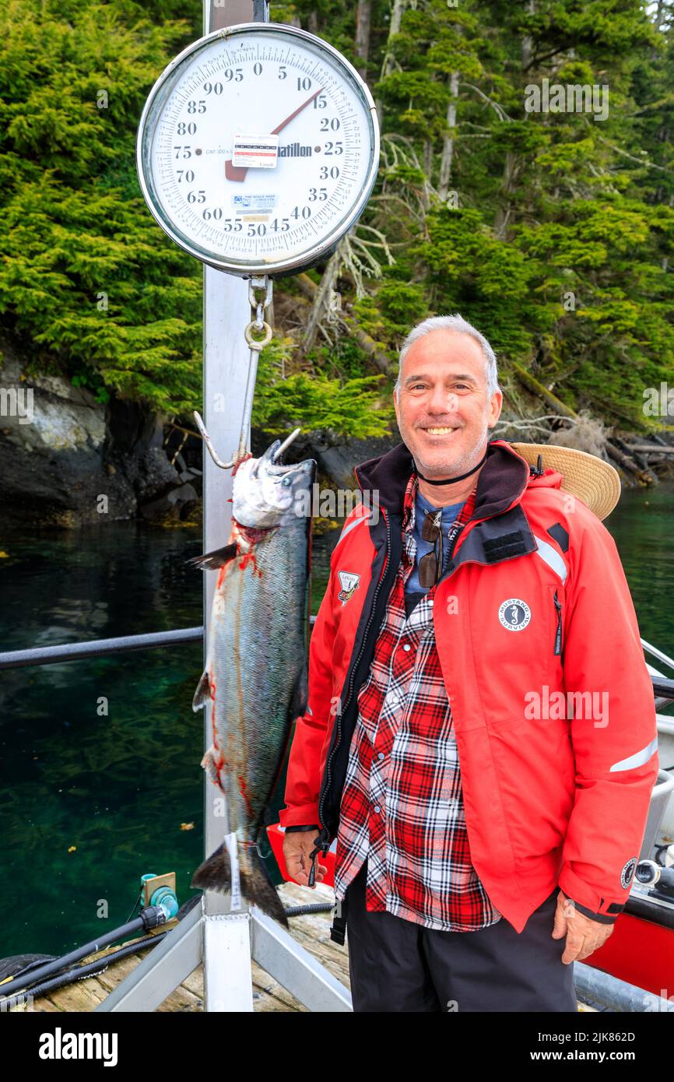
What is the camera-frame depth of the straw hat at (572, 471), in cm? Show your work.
Edge pixels: (513, 443), (610, 515)
Real size across the view ≈ 31.7 cm
Size in pixels = √((610 - 513)² + (515 - 443)²) = 121 px
Focal length ≈ 810 px
Distance from the camera = focal length · real size / size in pixels = 810 · 31.7 / 121 = 212.2 cm
